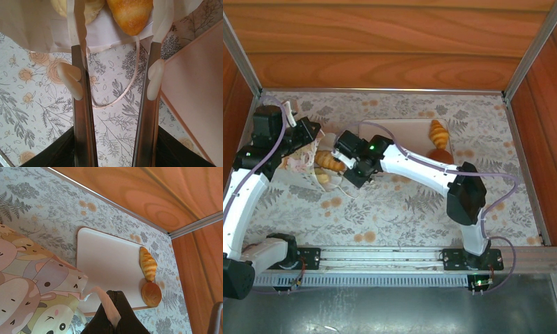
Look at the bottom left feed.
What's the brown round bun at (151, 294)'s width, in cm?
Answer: 8.3 cm
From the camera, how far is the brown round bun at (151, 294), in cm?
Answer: 50.7 cm
